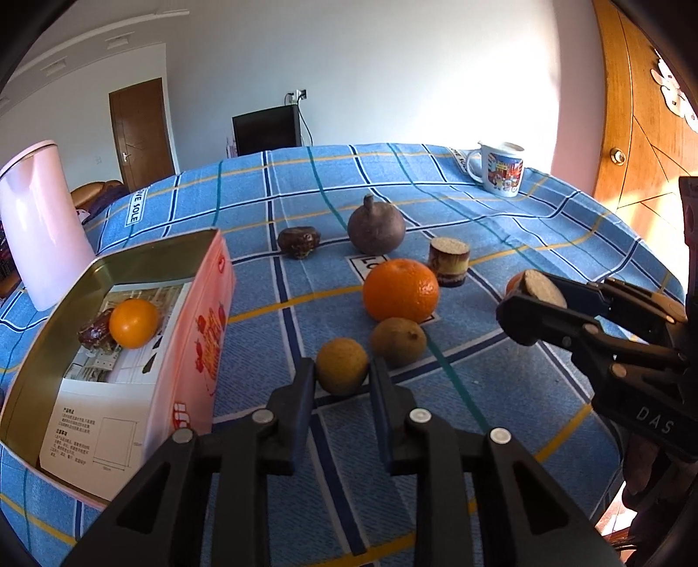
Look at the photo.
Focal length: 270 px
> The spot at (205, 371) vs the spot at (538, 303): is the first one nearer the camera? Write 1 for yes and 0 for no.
0
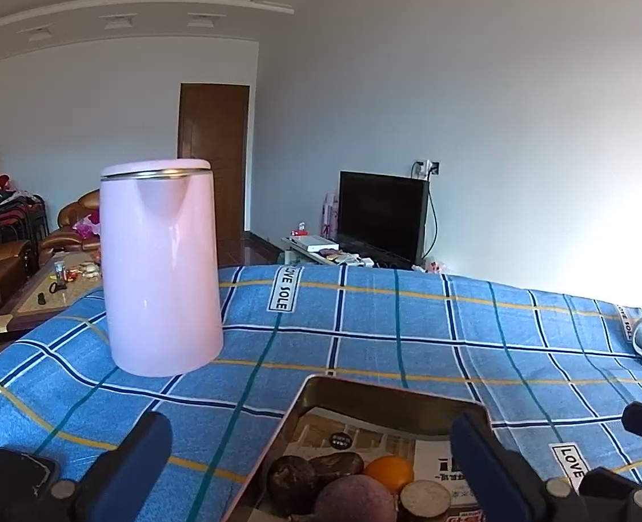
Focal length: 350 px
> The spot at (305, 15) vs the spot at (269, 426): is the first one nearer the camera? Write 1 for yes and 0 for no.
0
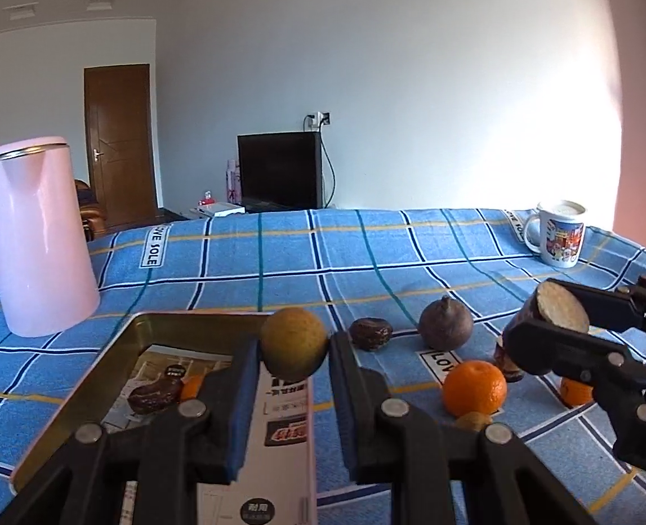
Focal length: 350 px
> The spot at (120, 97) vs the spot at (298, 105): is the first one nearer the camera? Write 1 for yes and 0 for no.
0
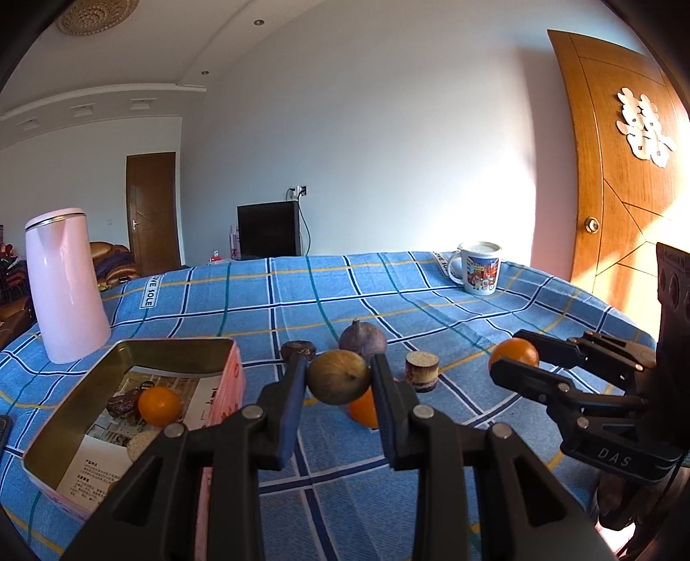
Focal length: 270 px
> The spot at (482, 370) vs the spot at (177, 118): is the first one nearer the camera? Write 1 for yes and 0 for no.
1
